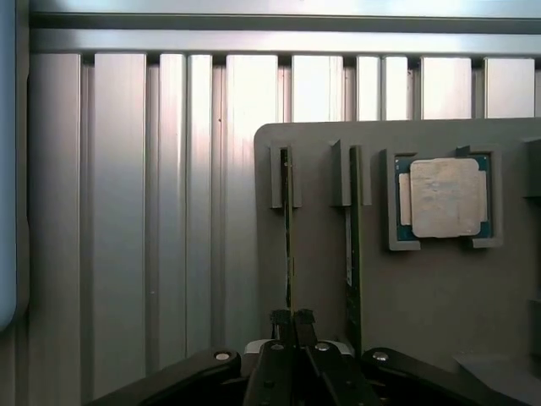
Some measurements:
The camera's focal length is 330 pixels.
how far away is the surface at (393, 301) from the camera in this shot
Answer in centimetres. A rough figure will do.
19 centimetres
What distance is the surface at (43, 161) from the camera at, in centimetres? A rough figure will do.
20 centimetres
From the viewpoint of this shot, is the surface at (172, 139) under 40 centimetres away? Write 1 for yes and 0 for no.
1
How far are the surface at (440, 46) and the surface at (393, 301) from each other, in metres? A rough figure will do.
0.16 metres
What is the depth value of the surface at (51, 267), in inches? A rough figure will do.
8 inches
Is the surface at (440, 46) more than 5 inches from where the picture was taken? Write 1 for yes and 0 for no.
1
